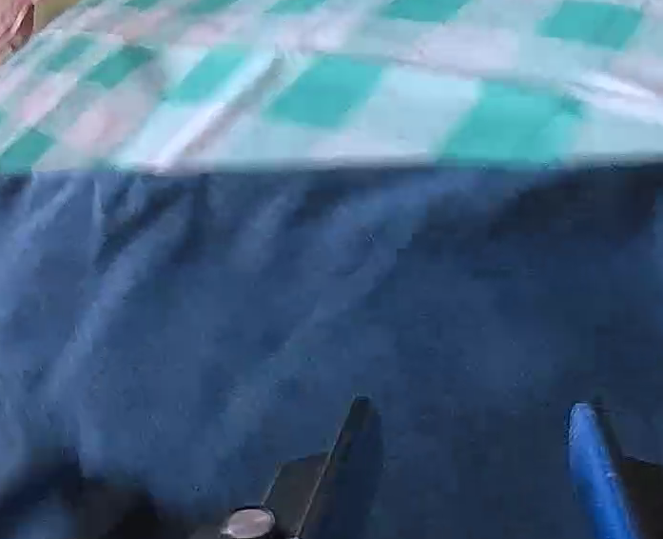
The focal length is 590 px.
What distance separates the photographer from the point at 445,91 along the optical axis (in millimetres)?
283

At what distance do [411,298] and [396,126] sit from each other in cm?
11.3

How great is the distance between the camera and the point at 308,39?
0.366 meters

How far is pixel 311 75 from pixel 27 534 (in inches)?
10.84

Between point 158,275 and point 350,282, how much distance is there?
0.296ft

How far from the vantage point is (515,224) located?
192mm

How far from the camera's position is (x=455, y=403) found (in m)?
0.168

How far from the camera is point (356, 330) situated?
195 millimetres

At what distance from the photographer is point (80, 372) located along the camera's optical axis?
22.9cm

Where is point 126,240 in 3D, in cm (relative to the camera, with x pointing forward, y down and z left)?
(26.6, -1.3, 9.8)

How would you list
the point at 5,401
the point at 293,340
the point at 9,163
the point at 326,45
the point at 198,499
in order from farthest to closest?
the point at 9,163, the point at 326,45, the point at 5,401, the point at 293,340, the point at 198,499

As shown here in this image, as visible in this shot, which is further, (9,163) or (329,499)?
(9,163)

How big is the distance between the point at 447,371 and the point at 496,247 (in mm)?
47

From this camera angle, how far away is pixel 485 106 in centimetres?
26.5

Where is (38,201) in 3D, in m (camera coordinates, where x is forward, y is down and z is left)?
(0.322, -0.039, 0.180)

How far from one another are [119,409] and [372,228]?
11.9cm

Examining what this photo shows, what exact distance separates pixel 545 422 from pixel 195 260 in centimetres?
15.4

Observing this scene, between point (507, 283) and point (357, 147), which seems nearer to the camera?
point (507, 283)

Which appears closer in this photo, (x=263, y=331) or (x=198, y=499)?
(x=198, y=499)

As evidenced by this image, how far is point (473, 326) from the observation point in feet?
0.592

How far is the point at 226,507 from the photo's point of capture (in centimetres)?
17.2

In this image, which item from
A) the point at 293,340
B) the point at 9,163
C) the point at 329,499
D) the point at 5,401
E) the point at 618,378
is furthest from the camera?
the point at 9,163

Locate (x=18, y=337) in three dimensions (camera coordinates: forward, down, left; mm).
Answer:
(259, 32, 157)
